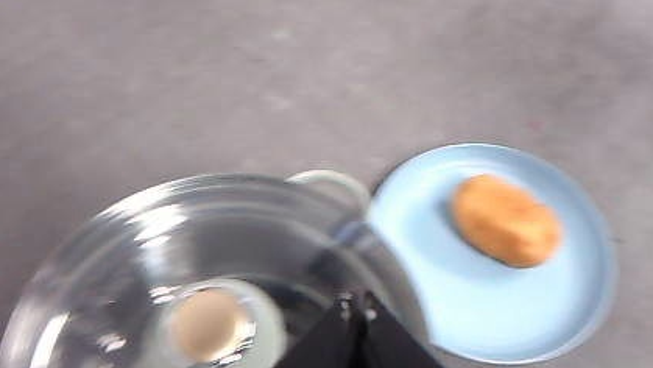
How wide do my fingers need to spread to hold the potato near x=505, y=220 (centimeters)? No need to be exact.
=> About 6 cm.
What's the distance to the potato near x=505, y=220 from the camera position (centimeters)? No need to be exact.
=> About 57 cm.
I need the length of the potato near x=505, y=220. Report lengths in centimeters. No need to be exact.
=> About 10 cm.
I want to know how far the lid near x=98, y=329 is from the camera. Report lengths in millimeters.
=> About 430 mm.
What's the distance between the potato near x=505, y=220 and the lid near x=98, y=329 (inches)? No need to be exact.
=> About 12 in.
